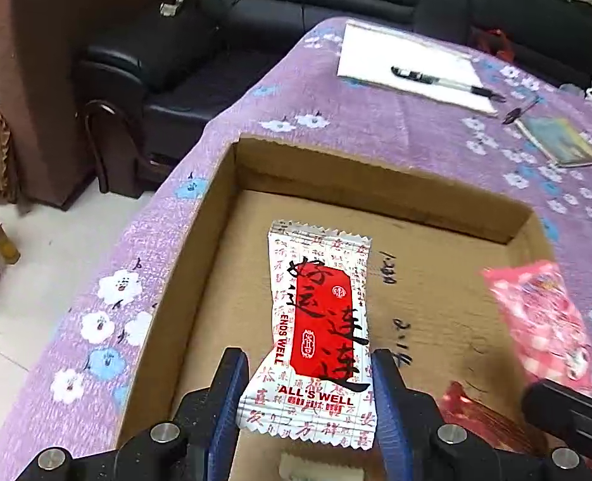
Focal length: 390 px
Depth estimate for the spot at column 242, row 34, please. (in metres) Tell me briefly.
I'd estimate 1.247 meters.
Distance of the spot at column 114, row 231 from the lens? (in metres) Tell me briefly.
It's about 1.212 meters away.
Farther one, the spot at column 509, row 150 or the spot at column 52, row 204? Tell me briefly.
Farther: the spot at column 52, row 204
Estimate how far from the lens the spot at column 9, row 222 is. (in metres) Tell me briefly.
About 1.176 meters from the camera.
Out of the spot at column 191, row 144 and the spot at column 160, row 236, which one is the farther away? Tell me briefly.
The spot at column 191, row 144, I'd say.
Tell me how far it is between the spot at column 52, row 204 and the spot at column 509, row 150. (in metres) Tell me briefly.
roughly 1.440 meters
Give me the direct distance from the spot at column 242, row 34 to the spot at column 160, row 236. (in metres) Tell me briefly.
Roughly 1.272 meters.
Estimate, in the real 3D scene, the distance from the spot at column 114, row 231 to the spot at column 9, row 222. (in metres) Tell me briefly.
It comes to 0.472 meters.
